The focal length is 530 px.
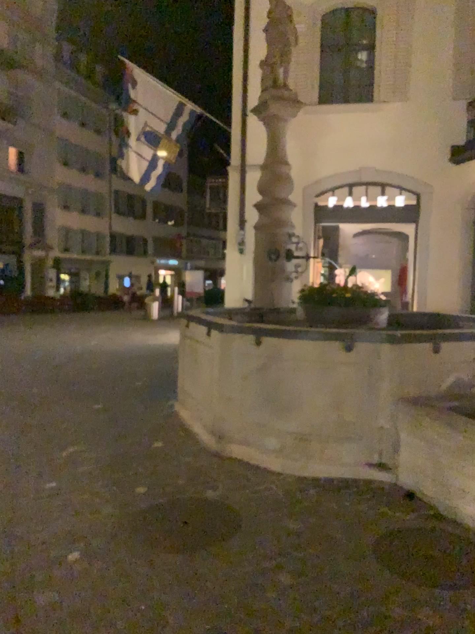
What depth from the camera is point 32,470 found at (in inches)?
163

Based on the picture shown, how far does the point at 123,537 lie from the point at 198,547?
0.47 m

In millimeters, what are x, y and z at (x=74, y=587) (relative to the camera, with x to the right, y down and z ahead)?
(-818, 1395, 2684)

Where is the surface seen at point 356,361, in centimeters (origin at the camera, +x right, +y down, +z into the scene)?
(90, 39, 401)

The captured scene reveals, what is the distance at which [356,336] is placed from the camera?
13.1ft

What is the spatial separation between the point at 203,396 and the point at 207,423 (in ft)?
0.78

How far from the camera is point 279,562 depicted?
2855mm

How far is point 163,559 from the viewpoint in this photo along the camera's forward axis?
289 centimetres

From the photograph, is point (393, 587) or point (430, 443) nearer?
point (393, 587)

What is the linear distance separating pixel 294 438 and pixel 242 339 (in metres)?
0.90

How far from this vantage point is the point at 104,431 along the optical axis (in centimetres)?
492

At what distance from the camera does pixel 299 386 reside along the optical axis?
4113 mm

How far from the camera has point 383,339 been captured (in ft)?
13.1

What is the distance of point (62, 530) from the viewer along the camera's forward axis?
326 cm

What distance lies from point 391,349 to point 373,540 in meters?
1.41

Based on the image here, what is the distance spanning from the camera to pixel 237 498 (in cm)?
362

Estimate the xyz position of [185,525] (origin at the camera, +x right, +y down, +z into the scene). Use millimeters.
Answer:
(-313, 1318, 3266)

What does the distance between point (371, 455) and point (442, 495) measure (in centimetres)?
67

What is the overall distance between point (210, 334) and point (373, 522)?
2.07 meters
